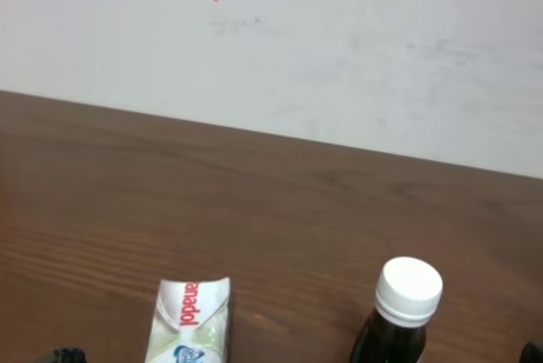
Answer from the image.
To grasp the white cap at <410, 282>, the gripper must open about 2.8 centimeters.
